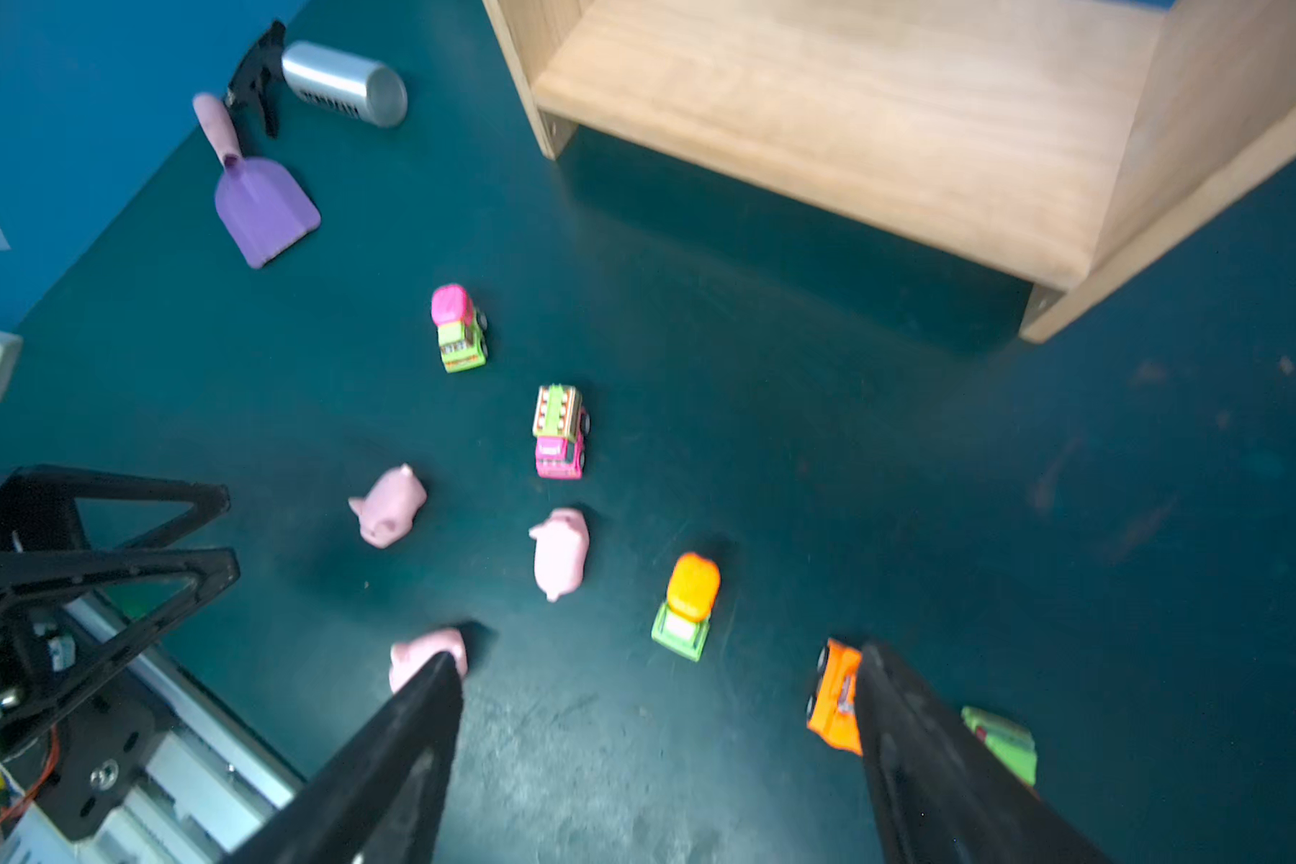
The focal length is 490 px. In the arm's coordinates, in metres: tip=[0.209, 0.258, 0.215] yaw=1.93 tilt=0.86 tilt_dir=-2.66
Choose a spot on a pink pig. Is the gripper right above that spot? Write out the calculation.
Pink pig: at (385, 511)
Going straight down, the gripper lands at: (687, 629)
Gap right in the image ~ -0.187 m
Gap up in the image ~ 0.063 m
Image right, in the arm's axes = (cos(yaw), sin(yaw)) = (cos(1.93), sin(1.93)) = (-0.352, 0.936)
Image up, in the arm's axes = (-sin(yaw), cos(yaw)) = (-0.936, -0.352)
Move = gap right * image right + gap up * image up = -0.187 * (-0.352, 0.936) + 0.063 * (-0.936, -0.352) = (0.007, -0.197) m
Goal = tip + move = (0.209, 0.258) + (0.007, -0.197) = (0.216, 0.061) m
Length of the move = sqrt(0.007**2 + (-0.197)**2) = 0.197 m
Lined up (within 0.02 m)? 0.197 >= 0.02, so no
